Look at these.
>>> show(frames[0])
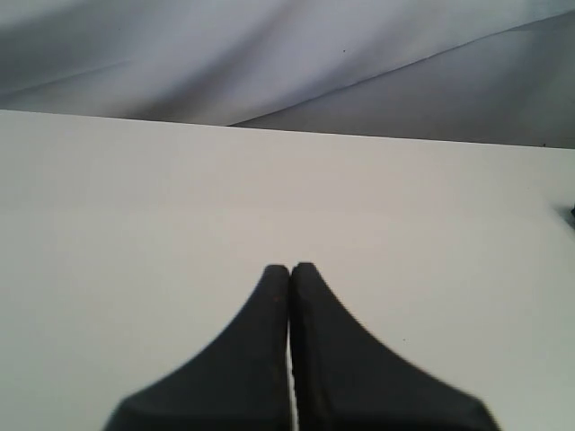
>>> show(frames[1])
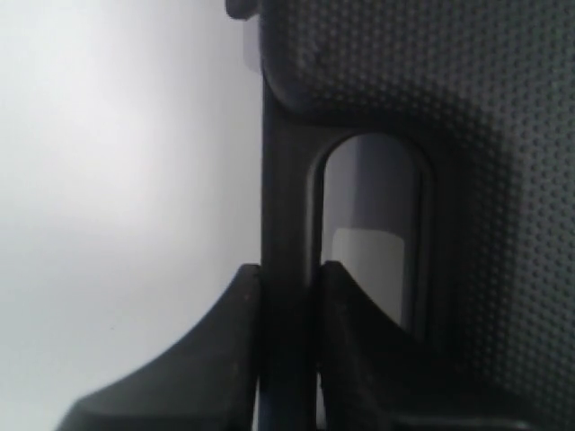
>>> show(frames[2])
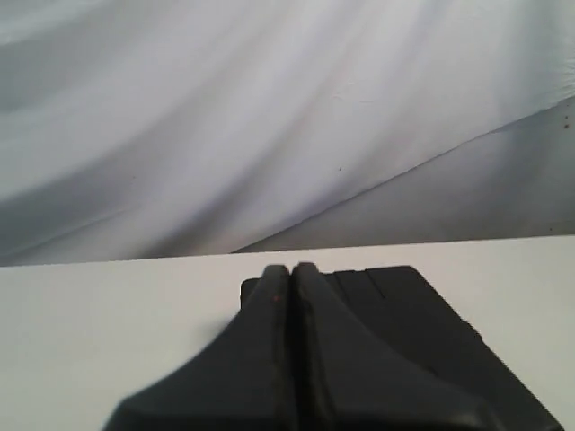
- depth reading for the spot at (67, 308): 579mm
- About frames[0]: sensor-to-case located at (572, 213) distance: 545mm
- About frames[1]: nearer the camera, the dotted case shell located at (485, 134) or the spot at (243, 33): The dotted case shell located at (485, 134)
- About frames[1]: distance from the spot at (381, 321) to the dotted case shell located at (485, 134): 41mm
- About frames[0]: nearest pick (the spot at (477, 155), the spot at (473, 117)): The spot at (477, 155)
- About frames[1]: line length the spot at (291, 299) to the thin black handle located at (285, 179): 28mm
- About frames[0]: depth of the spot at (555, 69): 934mm
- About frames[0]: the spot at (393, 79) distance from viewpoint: 938mm
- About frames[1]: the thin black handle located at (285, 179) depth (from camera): 101mm
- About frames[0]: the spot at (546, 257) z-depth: 468mm
